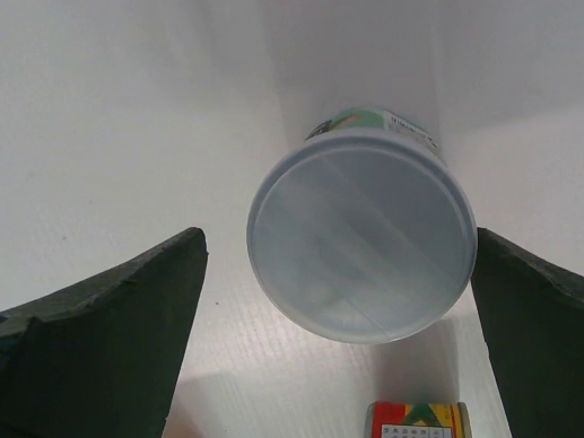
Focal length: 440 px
The separation between the fingertips and the orange-patterned can measures 4 in.
